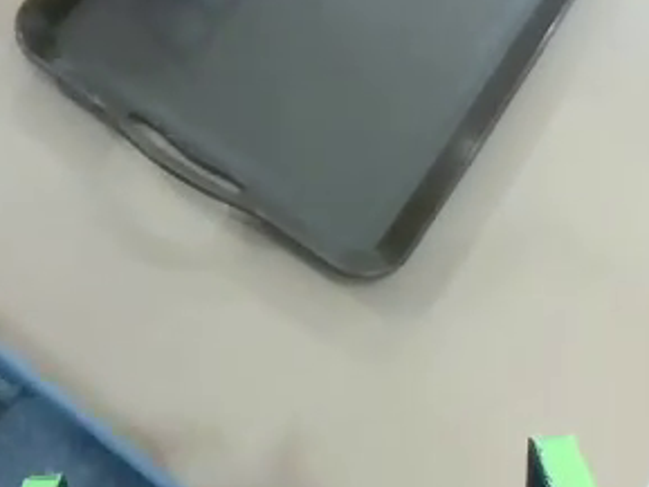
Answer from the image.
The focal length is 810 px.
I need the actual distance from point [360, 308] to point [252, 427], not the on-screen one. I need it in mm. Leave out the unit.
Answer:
96
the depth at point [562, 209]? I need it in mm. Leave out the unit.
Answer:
527
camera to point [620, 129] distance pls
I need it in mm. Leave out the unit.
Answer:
550
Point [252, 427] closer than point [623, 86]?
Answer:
yes
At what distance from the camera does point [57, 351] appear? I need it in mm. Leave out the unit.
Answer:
457
